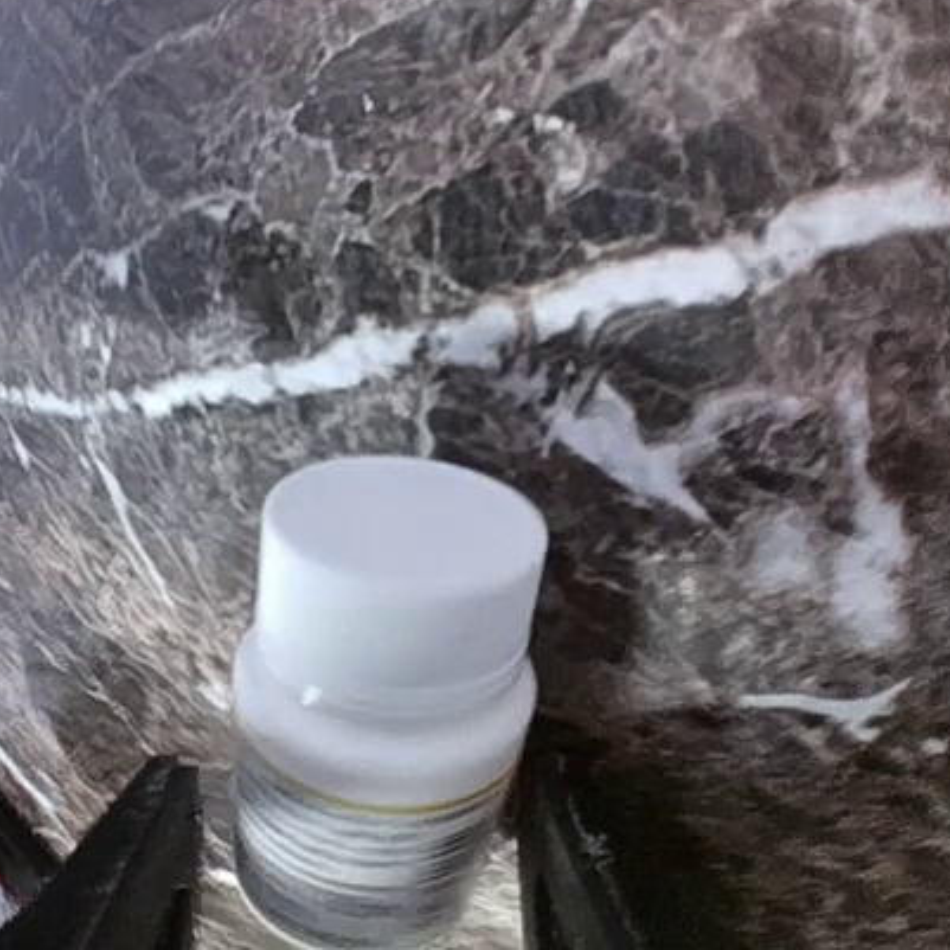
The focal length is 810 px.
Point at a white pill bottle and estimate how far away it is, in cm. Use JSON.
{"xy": [382, 678], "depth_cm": 7.5}
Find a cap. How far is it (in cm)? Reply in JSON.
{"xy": [396, 560], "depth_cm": 7.6}
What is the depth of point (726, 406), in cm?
7.3
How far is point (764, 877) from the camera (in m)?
0.075
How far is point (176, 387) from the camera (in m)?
0.134
